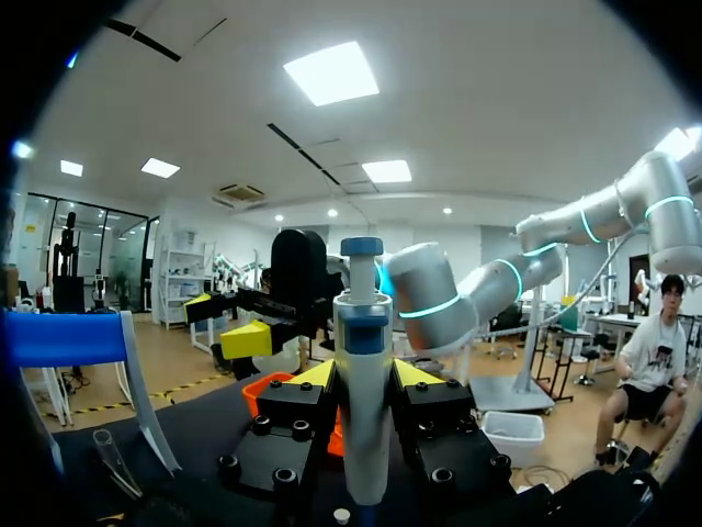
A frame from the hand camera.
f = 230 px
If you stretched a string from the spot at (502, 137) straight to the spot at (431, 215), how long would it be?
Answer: 2807 millimeters
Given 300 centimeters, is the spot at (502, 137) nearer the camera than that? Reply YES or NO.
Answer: YES
